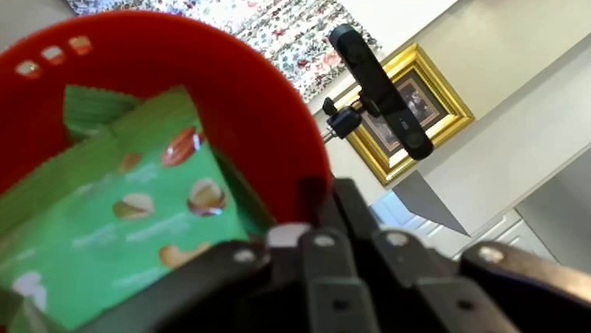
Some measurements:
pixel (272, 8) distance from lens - 197 centimetres
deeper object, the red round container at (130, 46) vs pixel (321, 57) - pixel (321, 57)
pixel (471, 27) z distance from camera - 206 centimetres
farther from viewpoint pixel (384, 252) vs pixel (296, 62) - pixel (296, 62)
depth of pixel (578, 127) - 215 centimetres
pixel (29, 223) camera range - 15 centimetres
